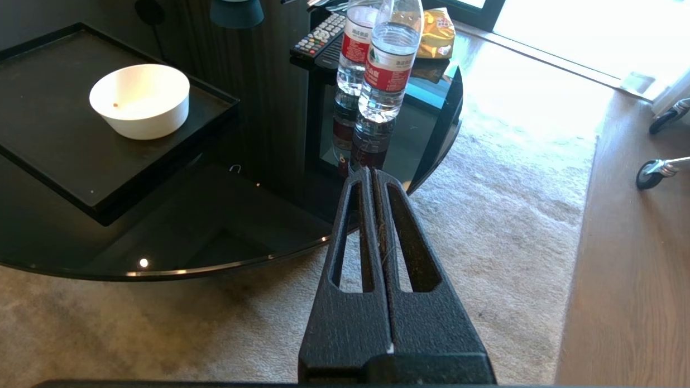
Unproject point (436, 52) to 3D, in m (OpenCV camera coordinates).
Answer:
(0.173, -0.268, 0.676)

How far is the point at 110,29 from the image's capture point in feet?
2.074

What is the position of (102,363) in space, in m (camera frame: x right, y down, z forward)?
(-0.473, 0.330, 0.692)

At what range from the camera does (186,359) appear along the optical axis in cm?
70.9

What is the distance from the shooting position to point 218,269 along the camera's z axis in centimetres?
37.4

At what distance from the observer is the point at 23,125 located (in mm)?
456

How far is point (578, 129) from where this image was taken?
1355 mm

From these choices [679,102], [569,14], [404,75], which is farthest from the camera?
[569,14]

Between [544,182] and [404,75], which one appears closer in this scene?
[404,75]

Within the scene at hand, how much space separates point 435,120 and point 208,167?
34.2 centimetres

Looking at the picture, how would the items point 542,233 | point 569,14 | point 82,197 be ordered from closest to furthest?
point 82,197
point 542,233
point 569,14

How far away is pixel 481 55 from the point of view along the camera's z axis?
163.2 centimetres

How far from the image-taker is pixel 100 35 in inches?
23.43

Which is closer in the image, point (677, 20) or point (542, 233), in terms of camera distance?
point (542, 233)

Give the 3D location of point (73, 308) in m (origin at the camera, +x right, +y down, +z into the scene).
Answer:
(-0.574, 0.242, 0.750)

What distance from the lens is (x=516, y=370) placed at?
0.776m

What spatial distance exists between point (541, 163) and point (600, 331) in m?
0.564

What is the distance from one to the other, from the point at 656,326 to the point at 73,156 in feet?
4.115

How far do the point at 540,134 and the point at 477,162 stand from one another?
1.075 feet

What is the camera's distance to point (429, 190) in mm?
1085

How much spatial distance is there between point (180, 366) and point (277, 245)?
0.487 m

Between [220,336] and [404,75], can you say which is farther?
[220,336]

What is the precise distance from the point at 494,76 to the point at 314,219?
55.21 inches
